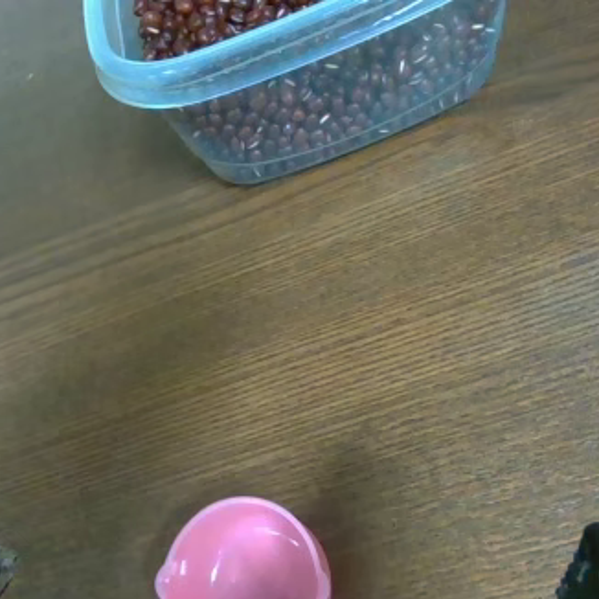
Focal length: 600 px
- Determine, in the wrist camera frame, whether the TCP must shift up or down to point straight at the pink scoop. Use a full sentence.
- In this camera frame, the fingers aim at the pink scoop once they move down.
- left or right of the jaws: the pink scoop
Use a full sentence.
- With respect to the fingers, the pink scoop is located on the left.
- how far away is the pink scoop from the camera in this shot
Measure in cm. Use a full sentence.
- The camera is separated from the pink scoop by 17.5 centimeters.
